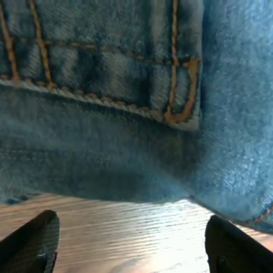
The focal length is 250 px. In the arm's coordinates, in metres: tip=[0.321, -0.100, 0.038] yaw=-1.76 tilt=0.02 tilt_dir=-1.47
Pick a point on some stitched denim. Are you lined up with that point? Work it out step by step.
Stitched denim: pixel (141, 114)
Where the gripper would land: (131, 170)
Error right in the picture ≈ 0.004 m
Error up in the picture ≈ 0.030 m
Picture right, in the arm's axes = (cos(yaw), sin(yaw)) = (cos(-1.76), sin(-1.76)) = (-0.188, -0.982)
Picture up, in the arm's axes = (-sin(yaw), cos(yaw)) = (0.982, -0.188)
Move = error right · picture right + error up · picture up = 0.004 · (-0.188, -0.982) + 0.030 · (0.982, -0.188) = (0.029, -0.010) m
New position = tip + move = (0.321, -0.100) + (0.029, -0.010) = (0.350, -0.110) m
Distance to move = √(0.029² + (-0.010)²) = 0.031 m
Lined up (within 0.02 m)? 0.031 ≥ 0.02, so no
